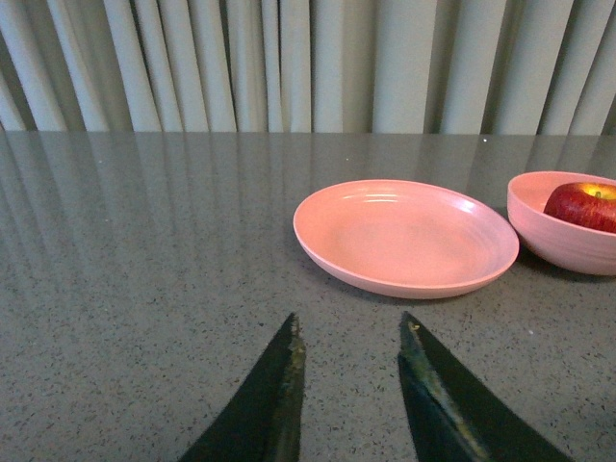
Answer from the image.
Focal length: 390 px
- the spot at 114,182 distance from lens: 497 mm.
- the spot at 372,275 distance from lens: 314 mm.
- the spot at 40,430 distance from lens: 200 mm.
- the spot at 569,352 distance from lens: 251 mm.
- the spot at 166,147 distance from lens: 626 mm.
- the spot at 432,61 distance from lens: 665 mm.
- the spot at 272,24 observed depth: 605 mm.
